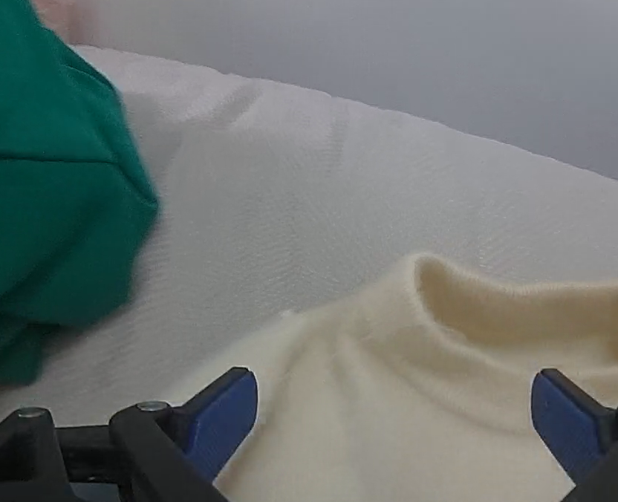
Depth-wise, how much farther is the spot at (310, 212) than the spot at (252, 318)? In centimeters, please. Digits only.
Answer: 8.4
What is the Euclidean distance between the spot at (355, 385) and the spot at (476, 28)? In centimeters, please. Digits only.
Answer: 123.2
Distance, the spot at (310, 212) to the spot at (231, 387)? In centimeters, please. Digits only.
Answer: 31.7
